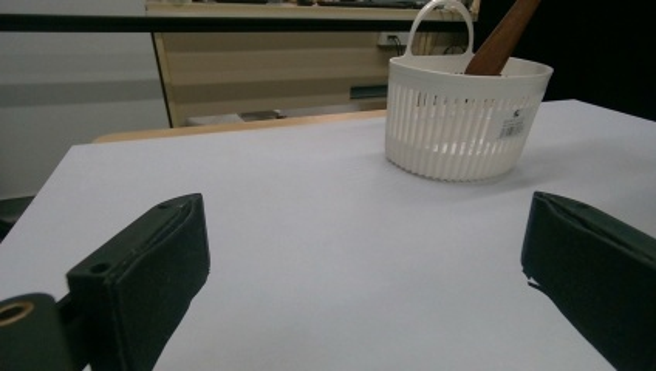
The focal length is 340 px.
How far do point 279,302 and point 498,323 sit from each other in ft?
0.400

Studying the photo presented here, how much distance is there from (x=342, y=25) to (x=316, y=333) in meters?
1.137

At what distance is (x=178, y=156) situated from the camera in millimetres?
358

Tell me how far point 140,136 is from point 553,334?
19.08 inches

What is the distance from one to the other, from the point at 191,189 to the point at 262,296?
0.146 meters

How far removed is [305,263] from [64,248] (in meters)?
0.165

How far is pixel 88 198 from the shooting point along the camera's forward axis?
0.281 meters

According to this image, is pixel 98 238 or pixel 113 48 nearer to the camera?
pixel 98 238

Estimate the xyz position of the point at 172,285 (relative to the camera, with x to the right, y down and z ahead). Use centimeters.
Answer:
(-3.4, 2.2, 7.2)

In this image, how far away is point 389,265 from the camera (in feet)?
0.727

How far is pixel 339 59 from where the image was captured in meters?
1.509

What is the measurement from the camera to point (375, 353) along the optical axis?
16.5 centimetres

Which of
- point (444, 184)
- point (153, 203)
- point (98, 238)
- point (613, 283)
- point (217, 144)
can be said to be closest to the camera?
point (613, 283)

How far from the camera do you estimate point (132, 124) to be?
129.1 cm

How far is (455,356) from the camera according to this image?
0.540ft

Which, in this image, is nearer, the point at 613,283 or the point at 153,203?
the point at 613,283

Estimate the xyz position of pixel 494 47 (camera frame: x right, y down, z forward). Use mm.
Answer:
(171, -144, 345)

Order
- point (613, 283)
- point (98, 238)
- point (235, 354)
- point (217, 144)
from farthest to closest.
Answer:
point (217, 144) → point (98, 238) → point (235, 354) → point (613, 283)

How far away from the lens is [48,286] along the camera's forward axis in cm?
19.7

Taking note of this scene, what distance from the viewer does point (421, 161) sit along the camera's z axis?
1.061 ft

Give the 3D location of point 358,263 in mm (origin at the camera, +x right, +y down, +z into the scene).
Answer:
(20, 51, 222)

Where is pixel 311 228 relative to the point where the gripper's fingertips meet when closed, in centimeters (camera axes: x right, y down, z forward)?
(-2.2, 2.5, 14.2)

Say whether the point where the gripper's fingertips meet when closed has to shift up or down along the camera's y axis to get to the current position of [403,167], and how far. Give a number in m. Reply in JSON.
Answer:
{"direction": "up", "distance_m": 0.026}

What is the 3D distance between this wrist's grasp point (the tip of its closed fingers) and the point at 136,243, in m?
0.068

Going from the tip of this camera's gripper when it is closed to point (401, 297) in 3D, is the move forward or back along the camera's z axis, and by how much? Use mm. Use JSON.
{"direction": "forward", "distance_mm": 84}

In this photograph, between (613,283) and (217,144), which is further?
(217,144)

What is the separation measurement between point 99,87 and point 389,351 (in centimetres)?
140.3
